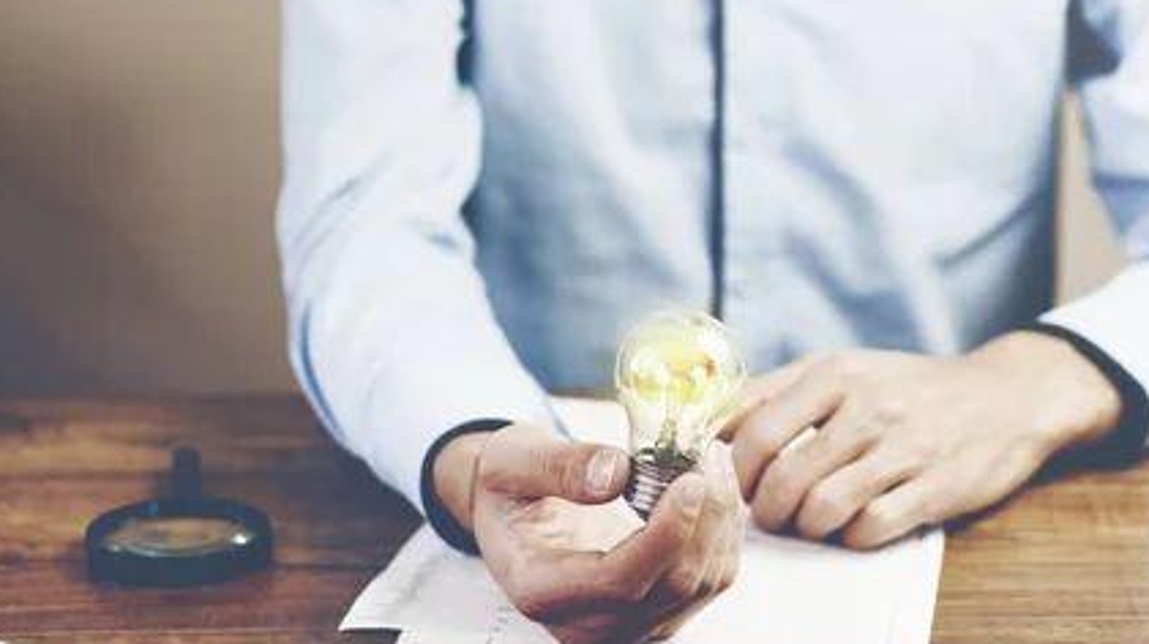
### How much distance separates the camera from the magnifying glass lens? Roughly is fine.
1.5 meters

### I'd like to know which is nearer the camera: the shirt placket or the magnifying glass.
the magnifying glass

